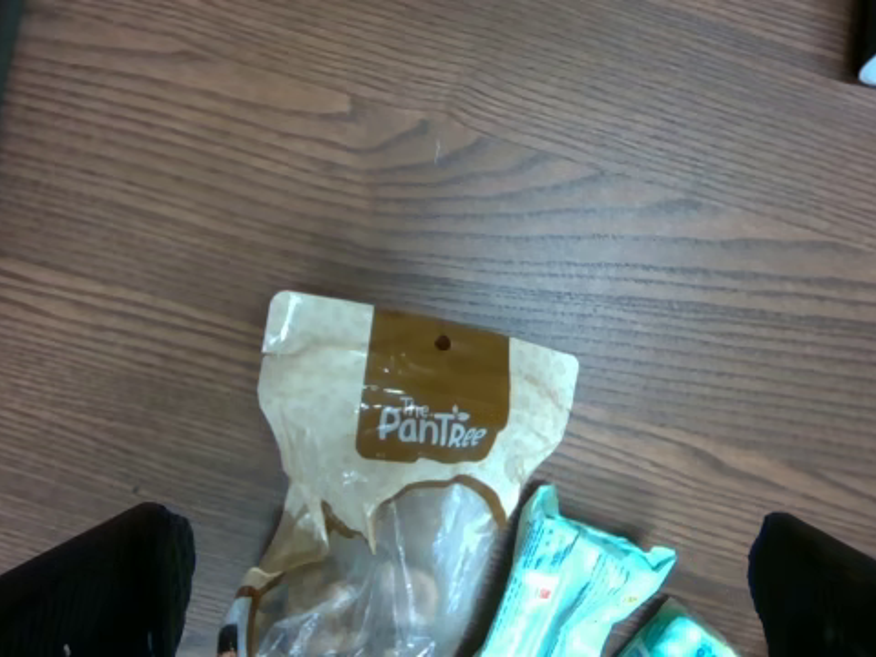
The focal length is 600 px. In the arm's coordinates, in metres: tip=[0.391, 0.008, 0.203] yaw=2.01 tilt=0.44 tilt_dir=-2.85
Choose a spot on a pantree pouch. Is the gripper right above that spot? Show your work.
Pantree pouch: pixel (417, 404)
Going straight down, the gripper lands at: (435, 402)
Gap right in the picture ≈ -0.008 m
Gap up in the picture ≈ -0.001 m
Picture right, in the arm's axes = (cos(yaw), sin(yaw)) = (cos(2.01), sin(2.01)) = (-0.425, 0.905)
Picture up, in the arm's axes = (-sin(yaw), cos(yaw)) = (-0.905, -0.425)
Move = gap right × picture right + gap up × picture up = -0.008 × (-0.425, 0.905) + (-0.001) × (-0.905, -0.425) = (0.004, -0.007) m
Target = tip + move = (0.391, 0.008) + (0.004, -0.007) = (0.395, 0.001) m
Distance to move = √(0.004² + (-0.007)²) = 0.008 m
Lined up (within 0.02 m)? 0.008 < 0.02, so yes
